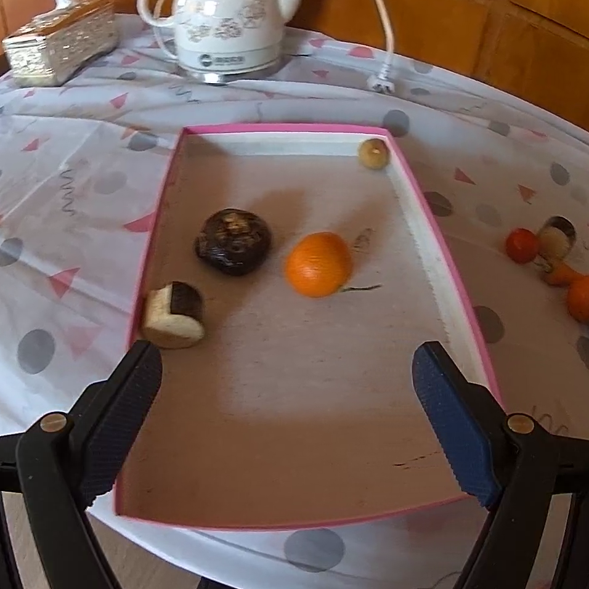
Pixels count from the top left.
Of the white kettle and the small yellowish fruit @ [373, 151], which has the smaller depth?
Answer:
the small yellowish fruit
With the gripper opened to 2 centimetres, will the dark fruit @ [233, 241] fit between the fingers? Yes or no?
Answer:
no
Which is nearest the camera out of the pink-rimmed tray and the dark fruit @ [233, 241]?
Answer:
the pink-rimmed tray
